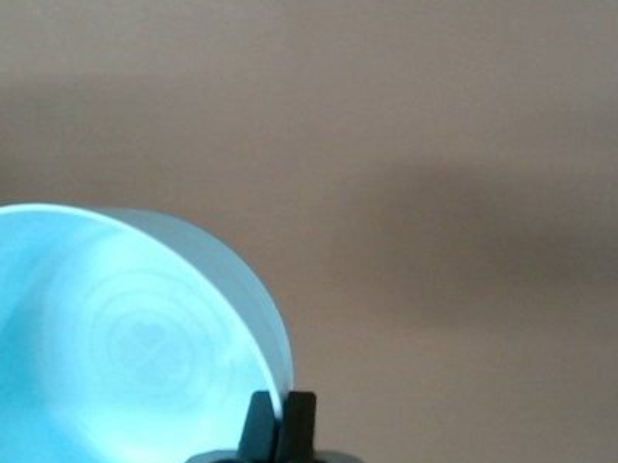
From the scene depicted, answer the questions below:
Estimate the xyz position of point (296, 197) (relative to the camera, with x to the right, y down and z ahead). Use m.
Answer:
(-0.009, -0.026, 0.453)

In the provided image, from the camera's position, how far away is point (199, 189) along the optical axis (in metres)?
0.46

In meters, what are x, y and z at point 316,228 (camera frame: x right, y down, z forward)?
(0.006, -0.003, 0.458)

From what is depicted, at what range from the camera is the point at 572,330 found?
44.8 centimetres

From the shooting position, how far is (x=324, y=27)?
408 mm

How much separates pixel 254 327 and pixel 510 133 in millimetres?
315

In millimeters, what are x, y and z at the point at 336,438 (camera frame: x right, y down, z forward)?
(24, 178, 520)

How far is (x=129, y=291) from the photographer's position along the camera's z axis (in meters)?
0.20

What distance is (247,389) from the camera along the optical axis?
195 mm

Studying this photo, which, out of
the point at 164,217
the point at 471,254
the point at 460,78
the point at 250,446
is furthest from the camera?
the point at 471,254

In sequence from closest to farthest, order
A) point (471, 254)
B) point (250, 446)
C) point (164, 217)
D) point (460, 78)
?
point (250, 446) < point (164, 217) < point (460, 78) < point (471, 254)

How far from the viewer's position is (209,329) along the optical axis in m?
0.20

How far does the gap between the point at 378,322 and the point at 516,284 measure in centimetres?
10.9

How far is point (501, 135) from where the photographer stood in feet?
1.35

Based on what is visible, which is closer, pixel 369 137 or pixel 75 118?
pixel 369 137

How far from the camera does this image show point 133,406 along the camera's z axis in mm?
204

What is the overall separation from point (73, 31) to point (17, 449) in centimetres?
34.1

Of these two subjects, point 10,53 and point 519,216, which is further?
point 10,53

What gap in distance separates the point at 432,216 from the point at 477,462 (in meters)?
0.22

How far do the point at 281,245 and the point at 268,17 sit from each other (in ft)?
0.55

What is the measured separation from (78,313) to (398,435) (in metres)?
0.37

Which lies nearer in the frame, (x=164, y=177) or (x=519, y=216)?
(x=519, y=216)

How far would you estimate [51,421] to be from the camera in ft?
0.66
